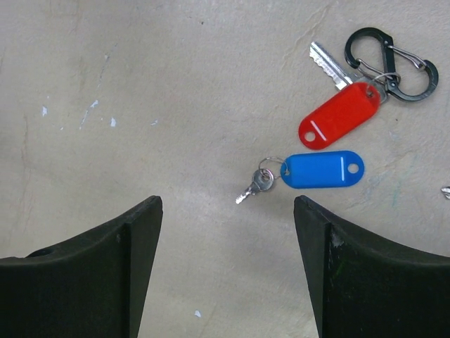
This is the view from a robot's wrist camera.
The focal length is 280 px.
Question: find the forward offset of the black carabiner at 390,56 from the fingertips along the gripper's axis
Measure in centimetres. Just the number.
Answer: 6

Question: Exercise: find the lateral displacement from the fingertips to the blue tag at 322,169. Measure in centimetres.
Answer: right by 6

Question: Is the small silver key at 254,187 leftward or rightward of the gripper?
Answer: right

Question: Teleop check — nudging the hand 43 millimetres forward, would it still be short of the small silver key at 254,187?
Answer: No

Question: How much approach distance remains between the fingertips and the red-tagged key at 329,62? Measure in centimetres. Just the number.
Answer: 7

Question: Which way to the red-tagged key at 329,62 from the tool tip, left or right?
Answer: right

